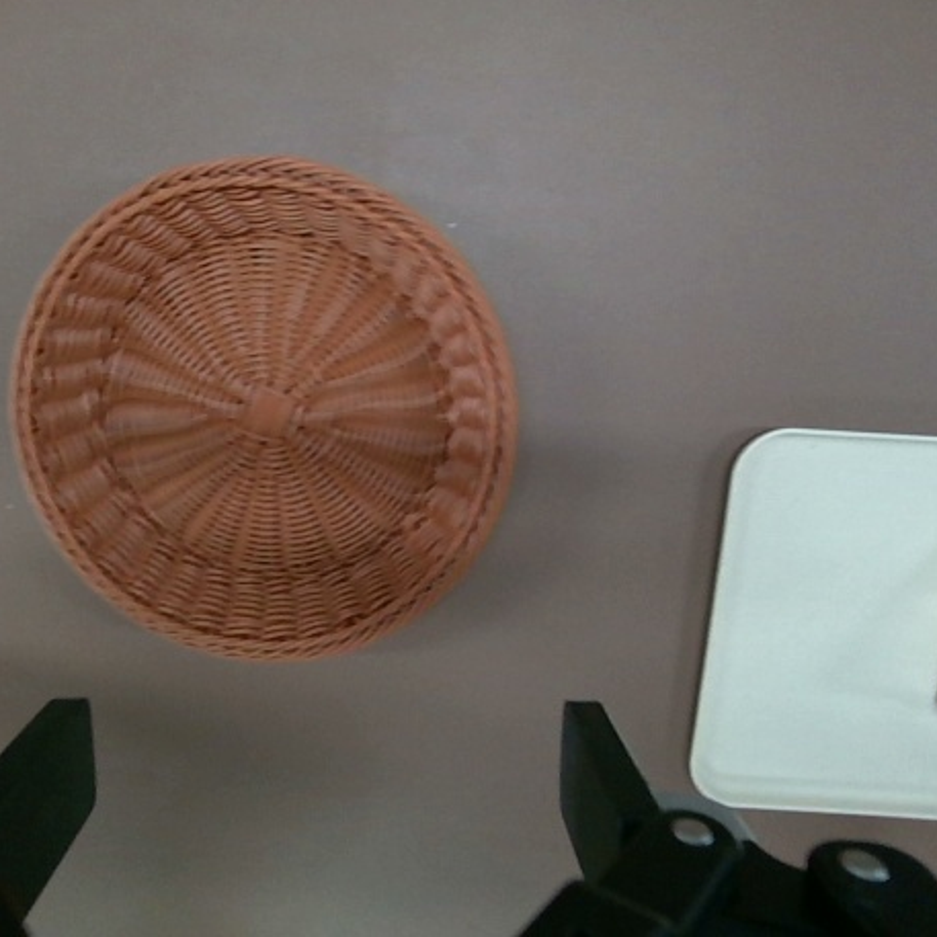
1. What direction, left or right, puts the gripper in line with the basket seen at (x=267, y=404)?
I'd say left.
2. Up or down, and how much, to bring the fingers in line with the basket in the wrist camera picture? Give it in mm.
Moving 28 mm up aligns it.
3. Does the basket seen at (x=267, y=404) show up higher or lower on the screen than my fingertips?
In the photo, the basket seen at (x=267, y=404) appears higher than the fingertips.
